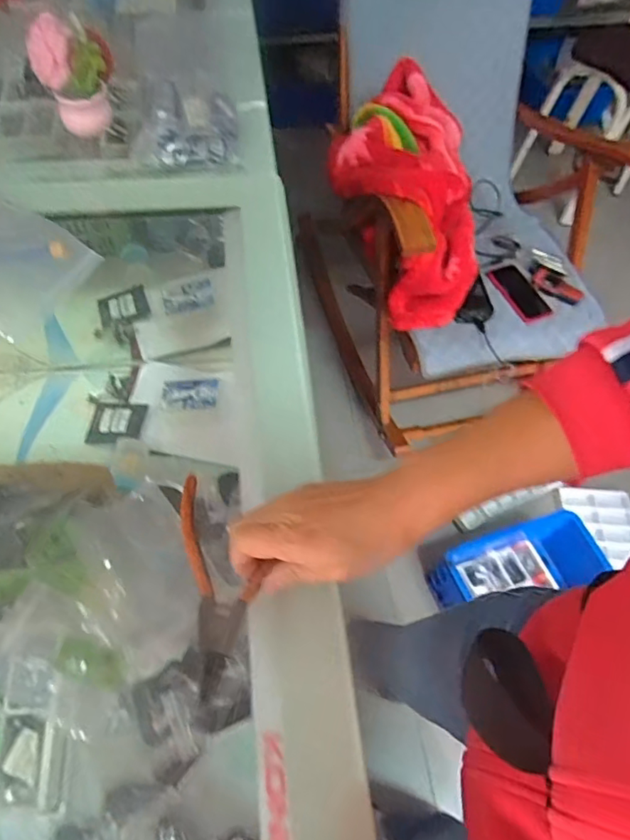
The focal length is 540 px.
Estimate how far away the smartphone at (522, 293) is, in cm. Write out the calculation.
Opposite edges: (497, 266), (541, 319)
True size parallel to the image plane ≈ 15.3 cm
Apparent size = sqrt((541 - 497)^2 + (319 - 266)^2) = 69 px
Depth = focal length * true size / apparent size = 540 * 15.3 / 69 = 119.7 cm
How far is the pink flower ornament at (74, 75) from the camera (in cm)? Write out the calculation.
Opposite edges: (40, 12), (108, 130)
True size parallel to the image plane ≈ 14.6 cm
Apparent size = sqrt((108 - 40)^2 + (130 - 12)^2) = 136 px
Depth = focal length * true size / apparent size = 540 * 14.6 / 136 = 58.0 cm
